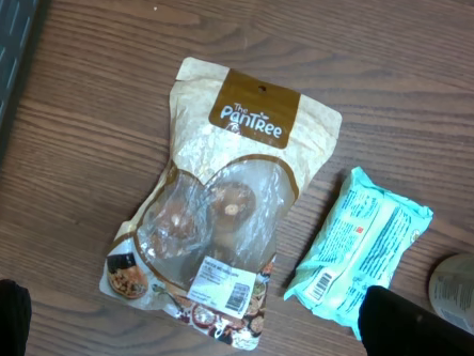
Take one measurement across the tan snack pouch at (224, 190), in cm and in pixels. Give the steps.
Actual size: about 21.7 cm
Edge pixels: (175, 317), (266, 83)
Apparent size = sqrt((266 - 175)^2 + (317 - 83)^2) = 251 px
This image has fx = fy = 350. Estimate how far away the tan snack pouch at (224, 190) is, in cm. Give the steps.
Distance from the camera = focal length * actual size / apparent size = 350 * 21.7 / 251 = 30.3 cm
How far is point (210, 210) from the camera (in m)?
0.285
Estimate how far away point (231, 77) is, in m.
0.313
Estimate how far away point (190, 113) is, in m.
0.295
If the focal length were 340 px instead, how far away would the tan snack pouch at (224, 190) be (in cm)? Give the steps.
Distance from the camera = focal length * actual size / apparent size = 340 * 21.7 / 251 = 29.4 cm
